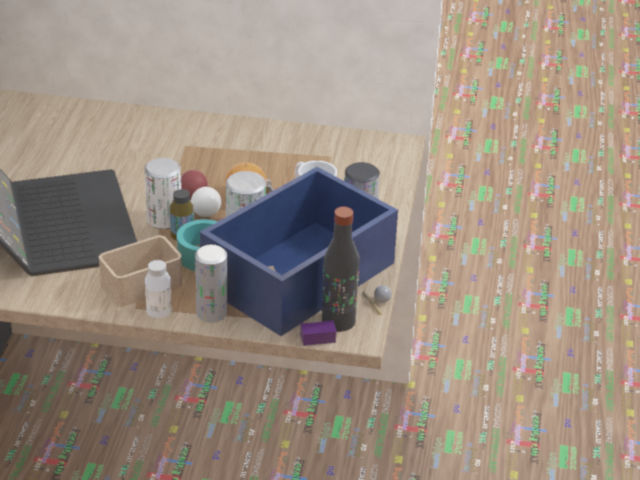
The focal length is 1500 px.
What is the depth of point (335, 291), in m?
2.548
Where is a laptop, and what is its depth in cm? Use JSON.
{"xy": [63, 221], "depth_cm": 281.8}
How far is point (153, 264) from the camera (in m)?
2.575
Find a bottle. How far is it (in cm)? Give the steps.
Location: (158, 290)
Endpoints: (145, 289), (170, 289)
Span in pixels = 170 - 145 = 25 px
Physical span ≈ 4.3 cm
Distance = focal length × physical span / span in pixels = 1500 × 4.3 / 25 = 258.0 cm
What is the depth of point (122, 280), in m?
2.602
